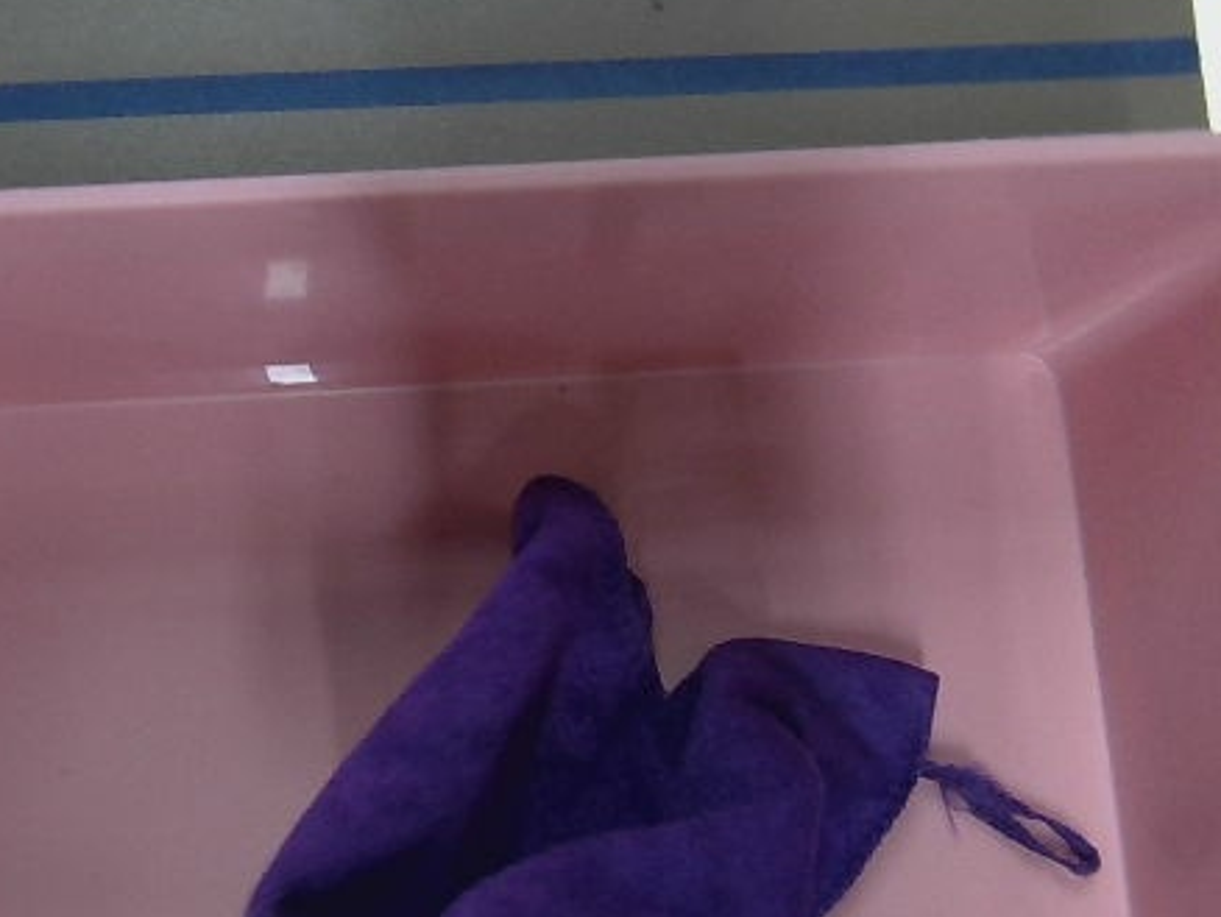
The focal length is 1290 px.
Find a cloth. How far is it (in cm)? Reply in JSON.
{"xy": [547, 898], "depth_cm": 25.7}
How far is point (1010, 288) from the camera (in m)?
0.28
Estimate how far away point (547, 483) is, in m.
0.31
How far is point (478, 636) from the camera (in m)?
0.28
